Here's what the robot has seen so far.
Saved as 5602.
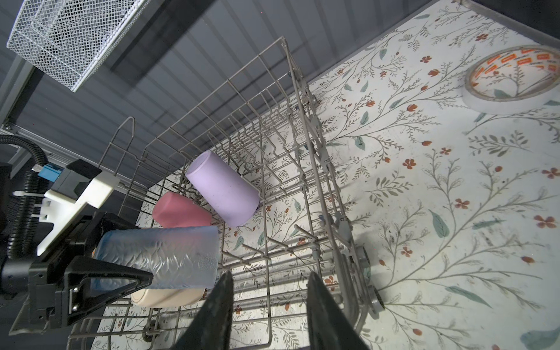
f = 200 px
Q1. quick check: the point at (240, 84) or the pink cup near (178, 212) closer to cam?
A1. the pink cup near (178, 212)

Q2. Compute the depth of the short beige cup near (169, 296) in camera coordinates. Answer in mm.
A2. 320 mm

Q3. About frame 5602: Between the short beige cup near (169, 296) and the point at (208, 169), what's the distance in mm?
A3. 205 mm

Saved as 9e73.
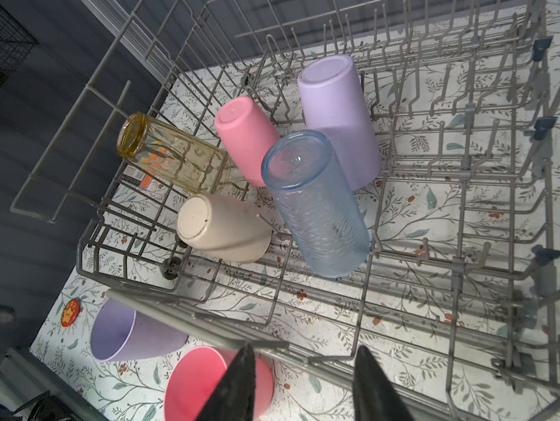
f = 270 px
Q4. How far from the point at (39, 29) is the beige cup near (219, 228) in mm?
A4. 670 mm

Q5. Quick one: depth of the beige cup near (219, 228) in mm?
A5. 304 mm

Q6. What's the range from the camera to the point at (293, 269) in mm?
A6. 388 mm

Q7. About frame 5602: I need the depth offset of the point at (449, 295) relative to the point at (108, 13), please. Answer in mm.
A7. -125 mm

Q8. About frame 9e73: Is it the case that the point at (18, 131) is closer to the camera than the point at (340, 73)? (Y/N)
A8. N

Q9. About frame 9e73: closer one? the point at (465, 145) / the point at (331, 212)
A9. the point at (331, 212)

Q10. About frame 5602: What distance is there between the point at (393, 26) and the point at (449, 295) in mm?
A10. 527 mm

